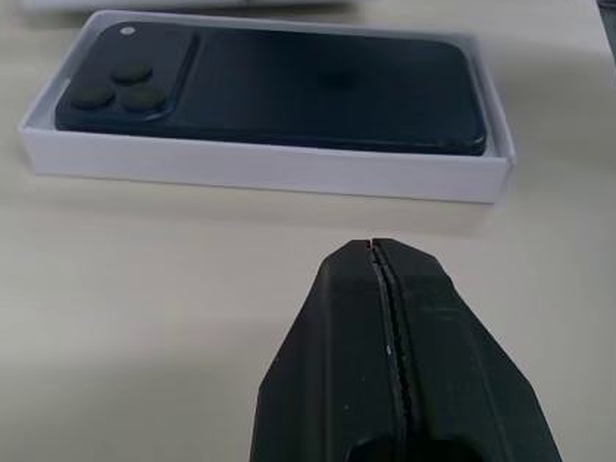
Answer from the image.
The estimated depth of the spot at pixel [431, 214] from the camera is 18.7 cm.
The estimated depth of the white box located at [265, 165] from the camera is 18.1 cm.
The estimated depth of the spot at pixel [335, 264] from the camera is 8.4 cm.
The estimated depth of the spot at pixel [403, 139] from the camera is 18.1 cm.
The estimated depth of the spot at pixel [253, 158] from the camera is 17.9 cm.
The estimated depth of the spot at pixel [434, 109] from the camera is 19.3 cm.
